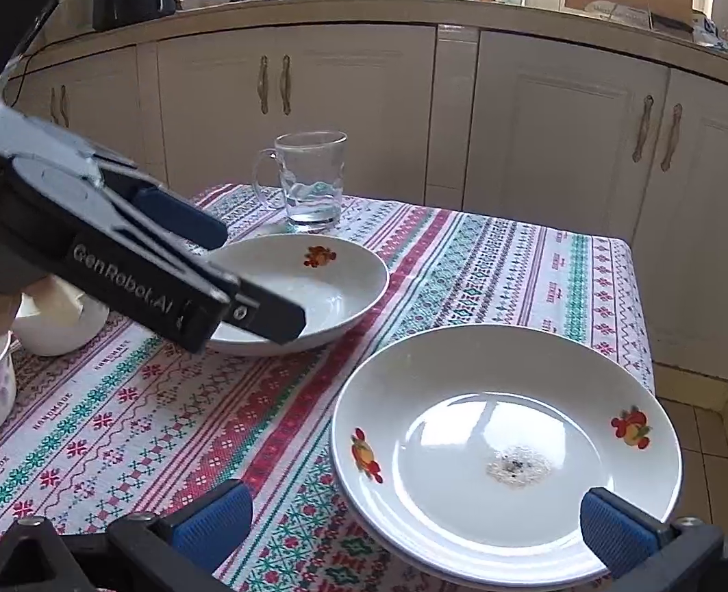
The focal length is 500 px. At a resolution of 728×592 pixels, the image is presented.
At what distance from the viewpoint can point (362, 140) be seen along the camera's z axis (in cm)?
111.8

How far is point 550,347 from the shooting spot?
0.986 ft

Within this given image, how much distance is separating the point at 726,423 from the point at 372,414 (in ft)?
3.795

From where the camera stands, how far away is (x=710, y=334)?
0.989 meters

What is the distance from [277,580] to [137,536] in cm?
15.7

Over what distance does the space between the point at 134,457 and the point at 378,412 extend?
0.152m

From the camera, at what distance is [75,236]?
139mm

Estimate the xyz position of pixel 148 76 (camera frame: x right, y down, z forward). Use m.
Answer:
(-0.599, -0.618, 1.229)

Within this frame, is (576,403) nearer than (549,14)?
Yes

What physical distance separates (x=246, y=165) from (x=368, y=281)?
0.957 metres

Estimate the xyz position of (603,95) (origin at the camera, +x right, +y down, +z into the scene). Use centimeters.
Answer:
(45.4, -41.3, 87.6)

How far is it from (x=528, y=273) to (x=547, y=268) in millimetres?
26

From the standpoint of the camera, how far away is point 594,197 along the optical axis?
3.209 ft

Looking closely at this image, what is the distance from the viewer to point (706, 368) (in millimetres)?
1027

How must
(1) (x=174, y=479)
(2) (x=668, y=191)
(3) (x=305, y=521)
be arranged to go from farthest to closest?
(2) (x=668, y=191) > (1) (x=174, y=479) > (3) (x=305, y=521)

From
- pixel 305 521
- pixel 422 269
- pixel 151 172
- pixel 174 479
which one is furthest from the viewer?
pixel 151 172

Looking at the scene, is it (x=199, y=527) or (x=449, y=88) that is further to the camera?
(x=449, y=88)

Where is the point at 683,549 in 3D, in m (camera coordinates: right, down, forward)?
(0.055, 0.043, 0.067)

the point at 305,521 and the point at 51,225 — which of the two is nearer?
the point at 51,225

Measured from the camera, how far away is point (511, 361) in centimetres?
30.9

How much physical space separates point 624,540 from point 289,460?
0.214 metres

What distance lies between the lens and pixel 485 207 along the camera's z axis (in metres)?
1.086

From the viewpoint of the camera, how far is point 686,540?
7.1cm
